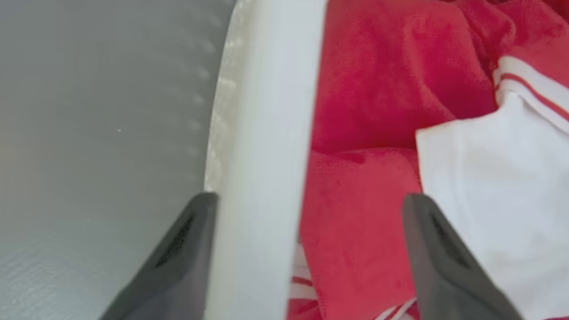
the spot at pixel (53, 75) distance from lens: 20.9 cm
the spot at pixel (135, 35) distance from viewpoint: 21.5 cm
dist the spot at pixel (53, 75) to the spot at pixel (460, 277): 19.8 cm
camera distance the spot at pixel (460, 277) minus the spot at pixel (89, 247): -14.1 cm
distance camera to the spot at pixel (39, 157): 20.9 cm
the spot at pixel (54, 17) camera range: 20.8 cm
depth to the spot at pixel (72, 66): 21.0 cm
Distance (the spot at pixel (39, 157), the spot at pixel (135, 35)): 7.1 cm
